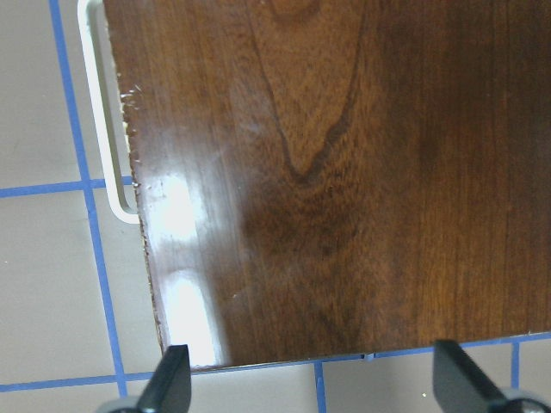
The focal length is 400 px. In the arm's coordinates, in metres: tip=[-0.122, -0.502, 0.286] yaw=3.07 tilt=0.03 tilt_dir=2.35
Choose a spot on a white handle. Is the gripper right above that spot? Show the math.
White handle: at (121, 210)
Going straight down, the gripper lands at: (295, 281)
Error right in the picture ≈ -0.123 m
Error up in the picture ≈ 0.041 m
Picture right, in the arm's axes = (cos(yaw), sin(yaw)) = (cos(3.07), sin(3.07)) = (-0.997, 0.072)
Picture up, in the arm's axes = (-sin(yaw), cos(yaw)) = (-0.072, -0.997)
Move = error right * picture right + error up * picture up = -0.123 * (-0.997, 0.072) + 0.041 * (-0.072, -0.997) = (0.120, -0.050) m
Target = tip + move = (-0.122, -0.502) + (0.120, -0.050) = (-0.002, -0.552) m
Distance to move = sqrt(0.120^2 + (-0.050)^2) = 0.130 m
Lined up (within 0.02 m)? 0.130 >= 0.02, so no
